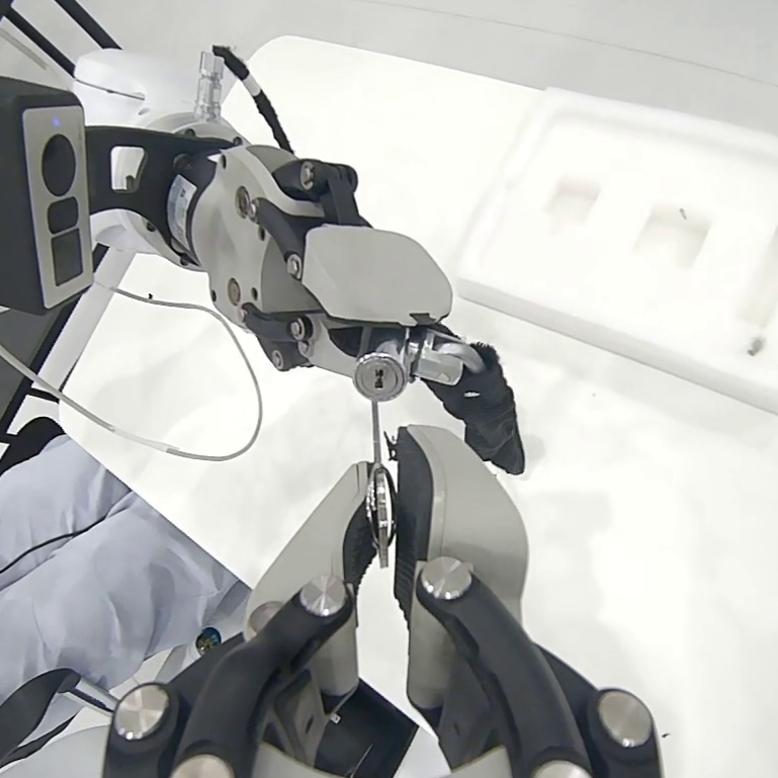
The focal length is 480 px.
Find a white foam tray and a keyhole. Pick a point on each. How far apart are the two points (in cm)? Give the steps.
White foam tray: pixel (678, 240), depth ≈ 40.1 cm
Keyhole: pixel (379, 377), depth ≈ 16.4 cm
Gap across the image ≈ 29.4 cm
Depth gap = 40.1 - 16.4 = 23.7 cm
Distance = sqrt(gap across the image^2 + depth gap^2) = sqrt(29.4^2 + 23.7^2) = 37.8 cm
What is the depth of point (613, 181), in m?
0.42
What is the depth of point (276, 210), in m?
0.18
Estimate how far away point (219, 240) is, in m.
0.22
